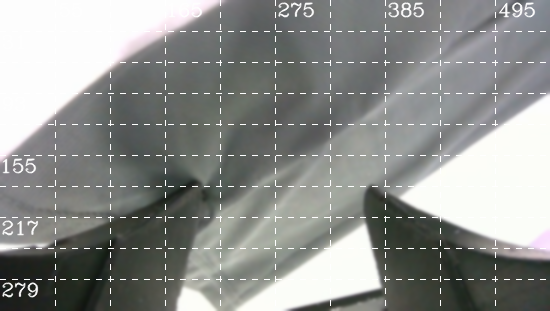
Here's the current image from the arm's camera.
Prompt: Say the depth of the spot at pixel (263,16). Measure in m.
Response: about 0.109 meters

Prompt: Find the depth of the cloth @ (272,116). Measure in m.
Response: about 0.140 meters

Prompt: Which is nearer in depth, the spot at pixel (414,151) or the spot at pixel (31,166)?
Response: the spot at pixel (31,166)

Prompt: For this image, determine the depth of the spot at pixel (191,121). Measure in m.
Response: about 0.124 meters

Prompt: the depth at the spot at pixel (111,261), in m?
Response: about 0.073 meters

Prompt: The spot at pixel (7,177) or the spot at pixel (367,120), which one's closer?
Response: the spot at pixel (7,177)

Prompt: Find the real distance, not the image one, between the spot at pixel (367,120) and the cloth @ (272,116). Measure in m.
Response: about 0.063 meters

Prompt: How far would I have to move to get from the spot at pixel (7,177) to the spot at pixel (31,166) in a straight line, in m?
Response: about 0.010 meters

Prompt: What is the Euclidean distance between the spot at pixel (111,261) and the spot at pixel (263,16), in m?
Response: about 0.097 meters

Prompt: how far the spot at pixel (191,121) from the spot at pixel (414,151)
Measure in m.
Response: about 0.162 meters

